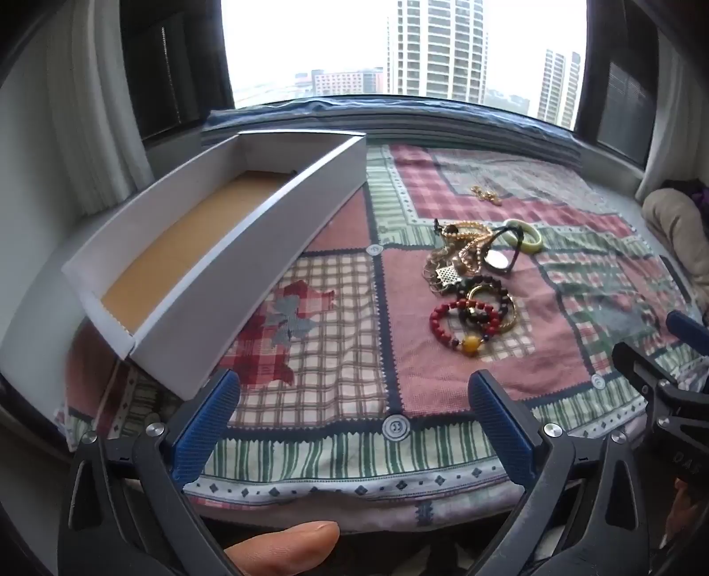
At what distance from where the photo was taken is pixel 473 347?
251 millimetres

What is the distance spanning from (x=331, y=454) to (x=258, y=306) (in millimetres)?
190

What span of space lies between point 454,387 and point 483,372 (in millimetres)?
142

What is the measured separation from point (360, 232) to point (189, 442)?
364 millimetres

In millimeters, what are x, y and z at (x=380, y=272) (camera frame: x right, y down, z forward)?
(36, -26, 336)

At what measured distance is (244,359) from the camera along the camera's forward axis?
0.859 feet

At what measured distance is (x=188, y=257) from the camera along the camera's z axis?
37.4cm

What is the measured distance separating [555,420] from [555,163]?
0.82 metres

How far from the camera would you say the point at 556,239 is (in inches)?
14.84

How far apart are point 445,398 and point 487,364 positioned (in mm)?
60

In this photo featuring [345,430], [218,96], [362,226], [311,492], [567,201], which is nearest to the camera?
[311,492]

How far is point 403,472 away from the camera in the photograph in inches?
6.99

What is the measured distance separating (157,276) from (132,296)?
5.3 centimetres

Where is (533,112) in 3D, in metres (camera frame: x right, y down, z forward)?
(0.653, -0.651, 0.655)

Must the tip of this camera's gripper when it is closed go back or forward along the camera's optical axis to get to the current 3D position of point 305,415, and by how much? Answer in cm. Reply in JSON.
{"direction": "forward", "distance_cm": 8.5}

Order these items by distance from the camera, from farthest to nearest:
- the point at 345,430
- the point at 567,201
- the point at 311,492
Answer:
the point at 567,201
the point at 345,430
the point at 311,492

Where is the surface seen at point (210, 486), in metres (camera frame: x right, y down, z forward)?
(-0.122, 0.166, 0.169)

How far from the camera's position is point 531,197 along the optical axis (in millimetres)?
470

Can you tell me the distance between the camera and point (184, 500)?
42 millimetres

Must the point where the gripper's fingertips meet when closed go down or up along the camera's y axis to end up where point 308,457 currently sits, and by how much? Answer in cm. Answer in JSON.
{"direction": "down", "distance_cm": 9.3}

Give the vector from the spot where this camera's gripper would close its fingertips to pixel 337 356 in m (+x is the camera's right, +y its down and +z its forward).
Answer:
(-0.014, 0.026, 0.130)

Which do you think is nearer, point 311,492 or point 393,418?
point 311,492

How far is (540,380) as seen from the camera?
0.22m

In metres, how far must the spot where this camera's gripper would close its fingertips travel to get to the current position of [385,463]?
0.12

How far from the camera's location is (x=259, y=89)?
2.172ft

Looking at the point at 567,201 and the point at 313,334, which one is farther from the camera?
the point at 567,201

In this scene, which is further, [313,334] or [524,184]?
[524,184]
